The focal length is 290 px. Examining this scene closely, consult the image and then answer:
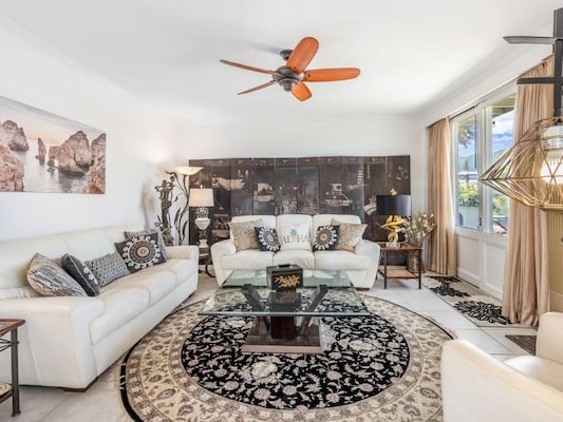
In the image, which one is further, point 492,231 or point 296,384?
point 492,231

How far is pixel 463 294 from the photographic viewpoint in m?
3.72

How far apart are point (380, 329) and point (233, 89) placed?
333 centimetres

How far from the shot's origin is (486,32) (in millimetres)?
2456

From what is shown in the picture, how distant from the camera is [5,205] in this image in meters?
2.48

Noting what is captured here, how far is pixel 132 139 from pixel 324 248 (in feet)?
10.5

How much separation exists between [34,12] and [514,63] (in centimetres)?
433

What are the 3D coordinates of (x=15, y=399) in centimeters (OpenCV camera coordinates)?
(-156, 110, 178)

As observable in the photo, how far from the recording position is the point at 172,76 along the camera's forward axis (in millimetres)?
3435

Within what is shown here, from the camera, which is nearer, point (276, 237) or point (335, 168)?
point (276, 237)

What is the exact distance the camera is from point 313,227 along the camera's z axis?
4.65m

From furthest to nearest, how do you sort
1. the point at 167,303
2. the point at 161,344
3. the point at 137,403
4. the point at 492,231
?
the point at 492,231 > the point at 167,303 > the point at 161,344 > the point at 137,403

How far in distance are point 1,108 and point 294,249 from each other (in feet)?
11.2

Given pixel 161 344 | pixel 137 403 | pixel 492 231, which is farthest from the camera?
pixel 492 231

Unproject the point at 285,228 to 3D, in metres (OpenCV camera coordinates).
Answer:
(0.07, 0.26, 4.59)

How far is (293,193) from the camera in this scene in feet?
17.4

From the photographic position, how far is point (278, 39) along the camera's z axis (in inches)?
101

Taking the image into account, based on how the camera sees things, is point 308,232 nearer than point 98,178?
No

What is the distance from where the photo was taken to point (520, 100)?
9.26 ft

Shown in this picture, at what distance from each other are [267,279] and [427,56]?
9.10 feet

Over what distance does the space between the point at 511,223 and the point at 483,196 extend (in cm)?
100

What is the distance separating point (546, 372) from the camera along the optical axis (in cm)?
135

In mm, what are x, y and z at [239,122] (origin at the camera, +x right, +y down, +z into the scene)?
(-792, -1669, 5470)
